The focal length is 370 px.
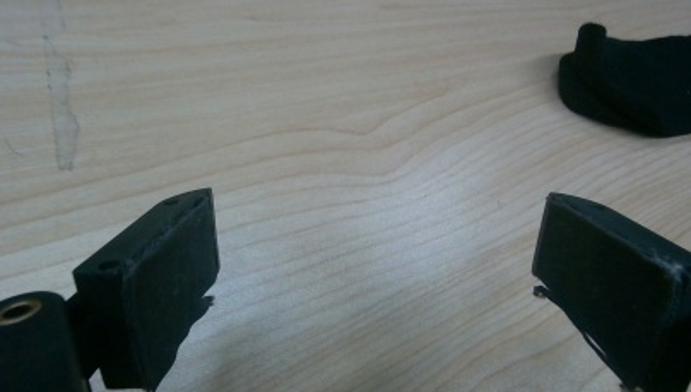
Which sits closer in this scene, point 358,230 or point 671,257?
point 671,257

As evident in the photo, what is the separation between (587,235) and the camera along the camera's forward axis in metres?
0.078

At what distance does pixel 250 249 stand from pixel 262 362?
0.038 metres

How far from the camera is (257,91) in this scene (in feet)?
0.599

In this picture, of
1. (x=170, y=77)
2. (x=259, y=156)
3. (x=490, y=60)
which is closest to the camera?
(x=259, y=156)

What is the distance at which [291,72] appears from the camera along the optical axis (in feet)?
0.642

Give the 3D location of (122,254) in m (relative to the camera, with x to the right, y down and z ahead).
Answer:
(-0.040, 0.010, 0.065)

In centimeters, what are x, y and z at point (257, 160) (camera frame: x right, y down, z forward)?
(-3.7, -1.5, 15.6)

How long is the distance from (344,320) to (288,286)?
2.2 centimetres

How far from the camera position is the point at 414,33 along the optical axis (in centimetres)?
23.9

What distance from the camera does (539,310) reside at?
0.430 feet

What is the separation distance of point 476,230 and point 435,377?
0.199ft

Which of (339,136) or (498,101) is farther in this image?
(498,101)

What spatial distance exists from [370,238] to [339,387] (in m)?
0.052

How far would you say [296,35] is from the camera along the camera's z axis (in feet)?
0.716

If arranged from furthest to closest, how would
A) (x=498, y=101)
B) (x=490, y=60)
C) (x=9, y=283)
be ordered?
1. (x=490, y=60)
2. (x=498, y=101)
3. (x=9, y=283)

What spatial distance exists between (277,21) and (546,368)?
221mm

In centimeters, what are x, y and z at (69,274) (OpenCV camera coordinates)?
(-8.8, 2.5, 11.6)

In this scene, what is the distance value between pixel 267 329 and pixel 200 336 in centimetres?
2.0

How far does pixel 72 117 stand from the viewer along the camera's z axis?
15.6 cm

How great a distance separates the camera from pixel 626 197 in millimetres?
173

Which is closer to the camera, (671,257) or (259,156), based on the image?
(671,257)

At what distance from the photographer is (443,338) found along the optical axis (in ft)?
0.395
